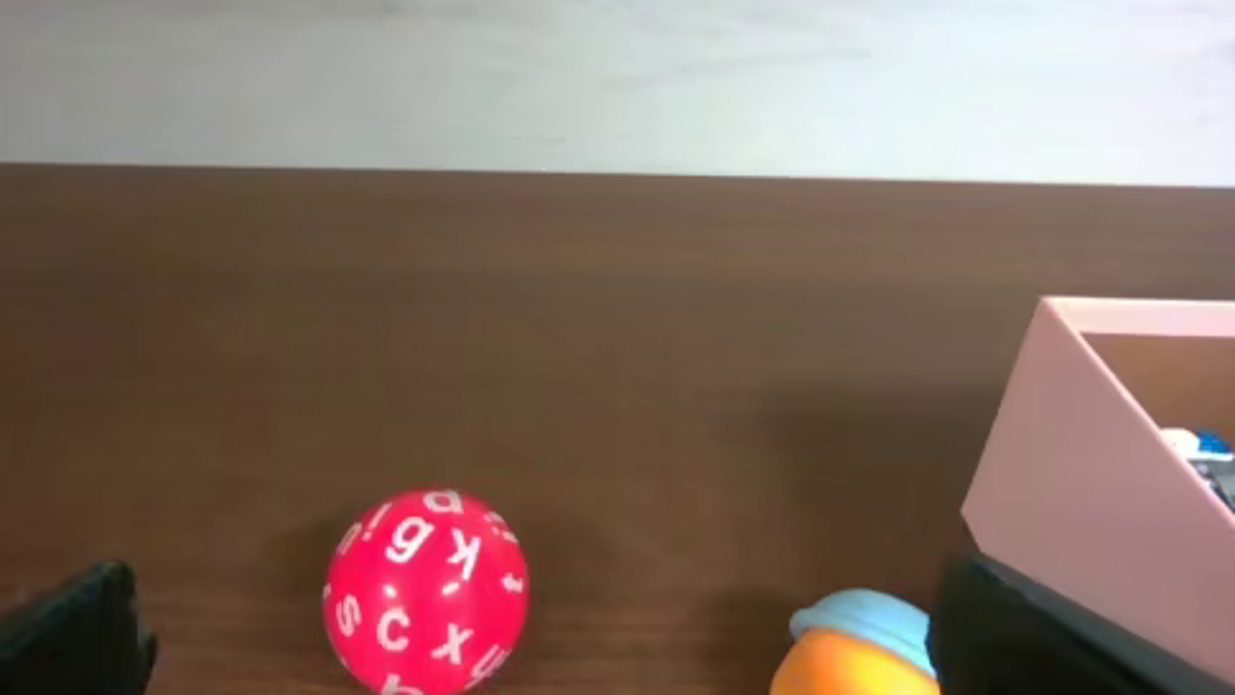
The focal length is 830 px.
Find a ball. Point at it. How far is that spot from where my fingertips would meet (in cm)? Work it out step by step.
Where the fingertips would meet: pixel (540, 602), depth ≈ 9.5 cm
Ball: pixel (429, 571), depth ≈ 23.9 cm
Ahead = object depth - fingertip depth = 23.9 - 9.5 = 14.4 cm
Right of the fingertips ≈ -3.4 cm
Down from the fingertips ≈ 4.2 cm
Distance = √(ahead² + right² + down²) = √(14.4² + (-3.4)² + 4.2²) = 15.4 cm
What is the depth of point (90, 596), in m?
0.08
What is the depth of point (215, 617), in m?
0.29
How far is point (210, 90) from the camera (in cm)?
61.6
